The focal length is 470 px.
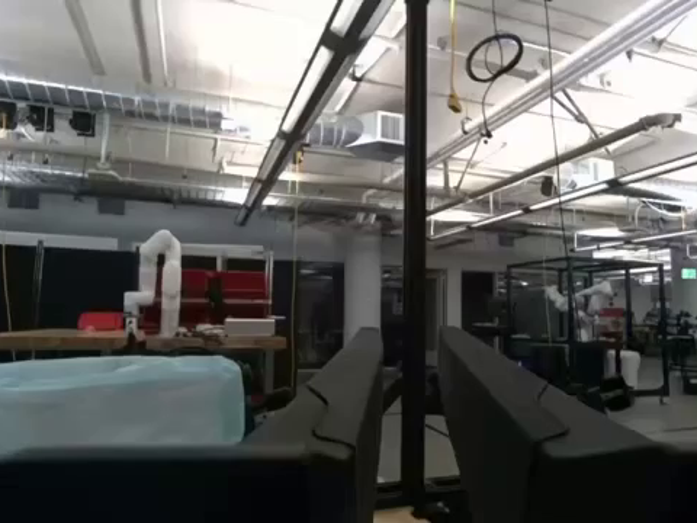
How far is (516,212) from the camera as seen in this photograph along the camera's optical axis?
561.3 centimetres

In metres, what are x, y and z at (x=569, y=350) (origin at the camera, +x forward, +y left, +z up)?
(4.893, -2.368, -0.955)

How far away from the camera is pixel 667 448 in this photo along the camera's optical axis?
0.04 meters

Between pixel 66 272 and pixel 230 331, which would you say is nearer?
pixel 230 331

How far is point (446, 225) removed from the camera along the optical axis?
19.153 feet

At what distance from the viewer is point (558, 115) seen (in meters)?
4.17

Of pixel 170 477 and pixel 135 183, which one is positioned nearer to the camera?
pixel 170 477

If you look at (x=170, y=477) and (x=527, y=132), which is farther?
(x=527, y=132)

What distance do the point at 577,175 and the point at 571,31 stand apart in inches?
84.11

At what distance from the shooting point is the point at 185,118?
4234mm

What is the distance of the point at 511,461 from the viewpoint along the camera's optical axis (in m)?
0.07

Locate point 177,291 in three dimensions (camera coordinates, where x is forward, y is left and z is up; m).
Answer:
(2.691, 0.958, -0.168)

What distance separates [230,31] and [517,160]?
3238mm

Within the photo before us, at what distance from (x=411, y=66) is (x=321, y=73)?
1572 mm

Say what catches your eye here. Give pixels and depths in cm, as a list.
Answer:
- bin [79,422]: 35.6 cm

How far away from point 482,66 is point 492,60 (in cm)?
7.3

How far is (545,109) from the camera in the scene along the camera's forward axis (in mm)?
4061

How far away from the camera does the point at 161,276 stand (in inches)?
106.68
